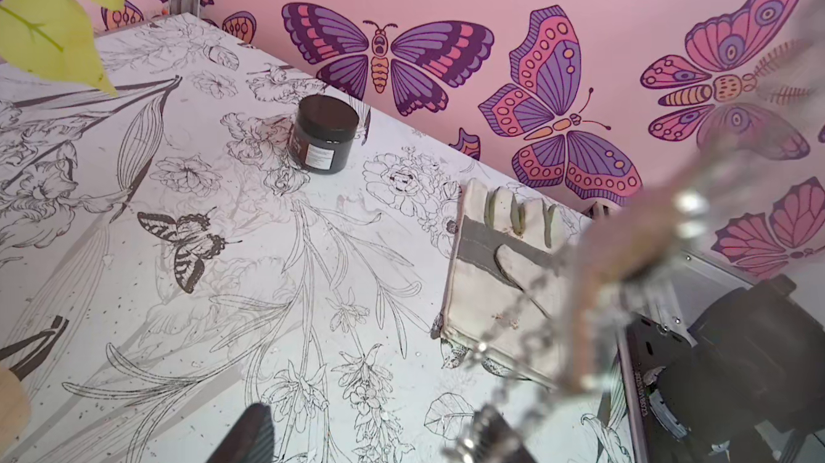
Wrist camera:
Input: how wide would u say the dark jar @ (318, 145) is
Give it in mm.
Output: 68 millimetres
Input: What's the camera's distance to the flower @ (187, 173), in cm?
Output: 41.7 centimetres
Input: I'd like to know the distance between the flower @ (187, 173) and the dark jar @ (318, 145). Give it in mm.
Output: 136 millimetres
